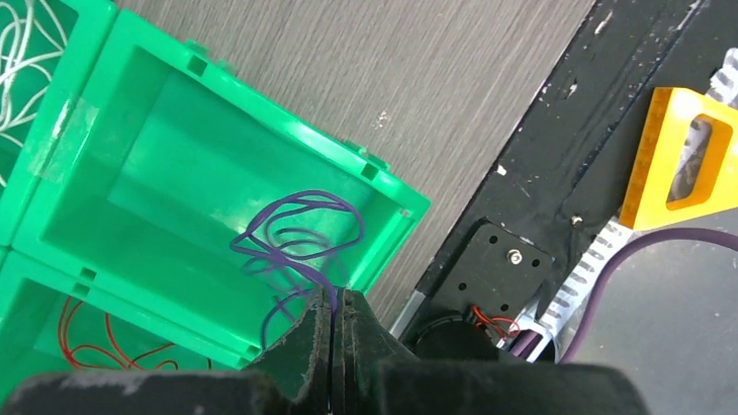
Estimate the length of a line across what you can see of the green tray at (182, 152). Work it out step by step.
Physical span ≈ 11.7 cm
Opposite edges: (173, 320), (276, 105)
Apparent span = √((276 − 173)² + (320 − 105)²) = 238 px
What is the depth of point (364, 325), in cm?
10.5
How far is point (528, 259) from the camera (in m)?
0.320
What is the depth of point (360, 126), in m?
0.278
